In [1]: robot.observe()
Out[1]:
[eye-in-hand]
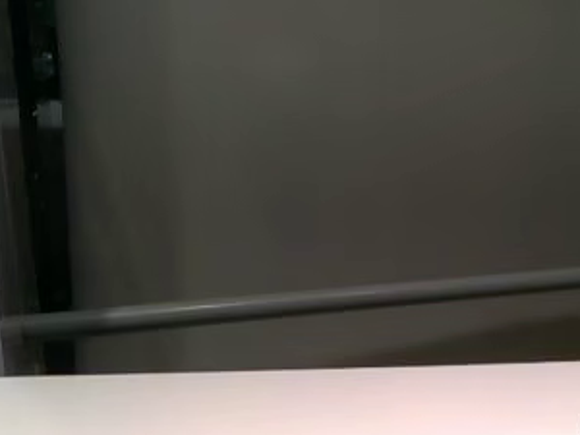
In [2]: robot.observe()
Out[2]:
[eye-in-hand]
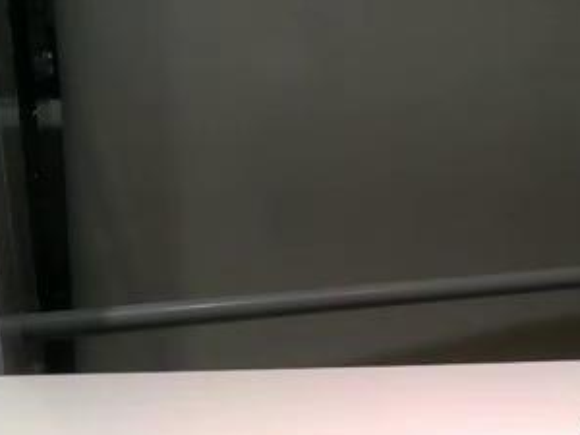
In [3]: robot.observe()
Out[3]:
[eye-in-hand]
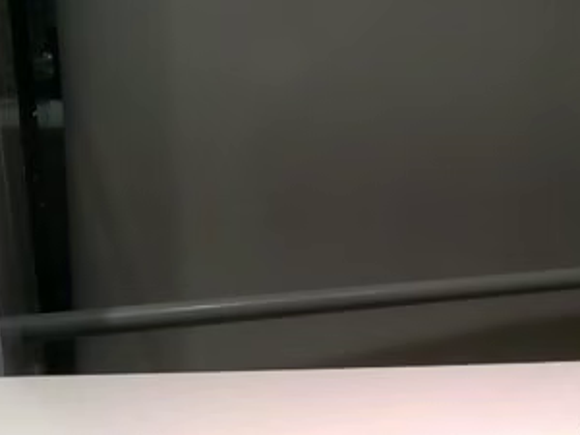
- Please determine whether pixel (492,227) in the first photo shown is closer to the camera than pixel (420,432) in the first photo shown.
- no
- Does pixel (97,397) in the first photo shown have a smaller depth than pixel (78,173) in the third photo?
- yes
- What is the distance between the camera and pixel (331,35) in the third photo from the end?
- about 893 millimeters
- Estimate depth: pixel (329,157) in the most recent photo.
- about 935 millimeters
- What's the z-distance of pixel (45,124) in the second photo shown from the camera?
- about 869 millimeters
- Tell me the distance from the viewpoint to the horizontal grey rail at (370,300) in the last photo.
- about 790 millimeters
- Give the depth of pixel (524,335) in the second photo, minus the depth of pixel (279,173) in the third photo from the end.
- 144 millimeters
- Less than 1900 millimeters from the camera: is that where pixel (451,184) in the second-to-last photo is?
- yes
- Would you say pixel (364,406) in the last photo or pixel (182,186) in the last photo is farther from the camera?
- pixel (182,186) in the last photo
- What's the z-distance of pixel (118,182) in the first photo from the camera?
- about 896 millimeters
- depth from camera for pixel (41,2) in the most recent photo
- about 844 millimeters
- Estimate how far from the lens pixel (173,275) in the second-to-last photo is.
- about 934 millimeters
